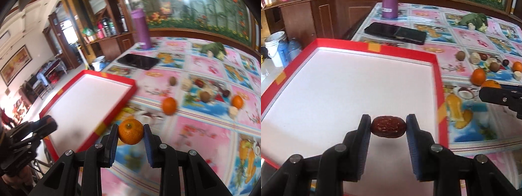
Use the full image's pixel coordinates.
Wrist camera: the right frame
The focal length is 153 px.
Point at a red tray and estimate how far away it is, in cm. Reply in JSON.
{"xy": [436, 67], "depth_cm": 27.1}
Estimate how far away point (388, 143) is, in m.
0.176
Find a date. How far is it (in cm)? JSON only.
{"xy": [389, 127], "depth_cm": 11.4}
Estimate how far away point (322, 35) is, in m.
1.455
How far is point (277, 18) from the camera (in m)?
1.532
